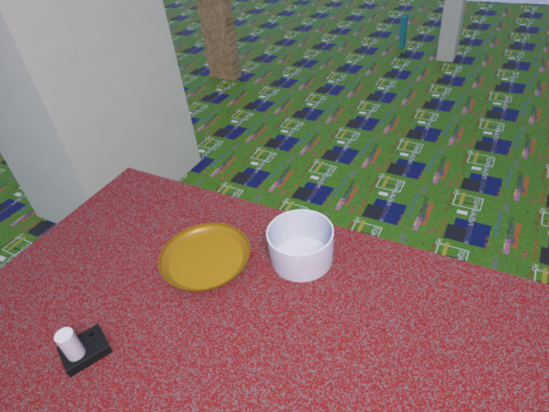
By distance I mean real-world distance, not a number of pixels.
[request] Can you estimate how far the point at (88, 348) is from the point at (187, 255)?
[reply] 222 millimeters.
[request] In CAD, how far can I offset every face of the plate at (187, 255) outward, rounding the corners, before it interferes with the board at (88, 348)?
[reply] 120 millimeters.
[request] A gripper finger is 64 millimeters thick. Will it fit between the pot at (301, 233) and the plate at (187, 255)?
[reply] Nope.
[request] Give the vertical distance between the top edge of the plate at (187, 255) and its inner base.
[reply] 16 millimeters.
